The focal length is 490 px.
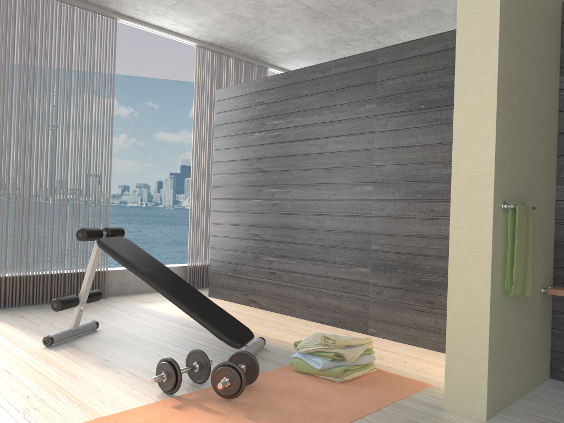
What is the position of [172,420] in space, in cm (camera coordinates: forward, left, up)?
(204, 46, -87)

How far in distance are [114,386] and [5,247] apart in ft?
7.65

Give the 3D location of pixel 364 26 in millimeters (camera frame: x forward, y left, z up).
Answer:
(4839, -816, 1831)

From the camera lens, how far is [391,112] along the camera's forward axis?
3.56 m

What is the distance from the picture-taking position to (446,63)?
327cm

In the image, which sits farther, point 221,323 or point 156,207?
point 156,207

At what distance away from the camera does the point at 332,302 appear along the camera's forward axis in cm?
390

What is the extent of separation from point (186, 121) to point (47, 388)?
32574 millimetres

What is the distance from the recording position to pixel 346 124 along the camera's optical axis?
385 centimetres

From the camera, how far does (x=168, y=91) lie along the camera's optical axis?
33.4 metres

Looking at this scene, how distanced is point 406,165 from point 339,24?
2.05 meters

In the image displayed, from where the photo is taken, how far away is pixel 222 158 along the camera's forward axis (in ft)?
16.2

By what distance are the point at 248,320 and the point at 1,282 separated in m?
2.10

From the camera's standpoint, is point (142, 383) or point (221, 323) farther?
point (221, 323)

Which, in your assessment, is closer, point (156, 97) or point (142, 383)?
point (142, 383)

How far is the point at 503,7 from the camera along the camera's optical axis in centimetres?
219

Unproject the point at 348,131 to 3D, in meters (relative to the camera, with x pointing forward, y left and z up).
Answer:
(3.83, -0.52, 0.62)

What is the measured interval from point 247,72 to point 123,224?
2866cm

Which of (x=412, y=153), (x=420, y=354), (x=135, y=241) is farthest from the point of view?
(x=135, y=241)

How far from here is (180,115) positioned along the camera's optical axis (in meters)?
33.6

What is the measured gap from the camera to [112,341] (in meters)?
3.22

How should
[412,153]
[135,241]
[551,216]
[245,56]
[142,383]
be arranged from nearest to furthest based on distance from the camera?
[142,383] < [551,216] < [412,153] < [245,56] < [135,241]

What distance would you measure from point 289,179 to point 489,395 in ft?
8.26
